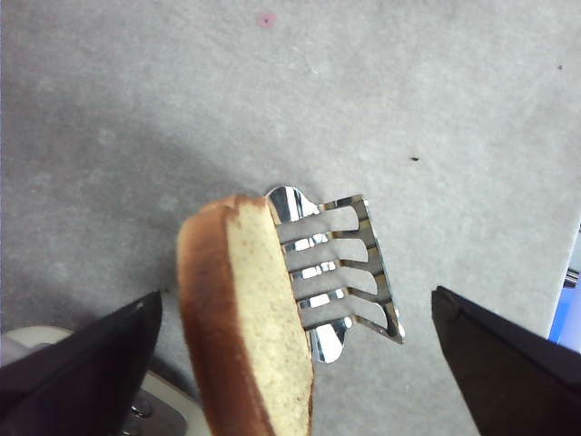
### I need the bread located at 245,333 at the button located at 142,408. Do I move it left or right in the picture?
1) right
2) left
2)

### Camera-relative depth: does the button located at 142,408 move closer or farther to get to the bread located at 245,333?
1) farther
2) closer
2)

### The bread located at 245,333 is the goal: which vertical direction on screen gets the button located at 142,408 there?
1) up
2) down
1)

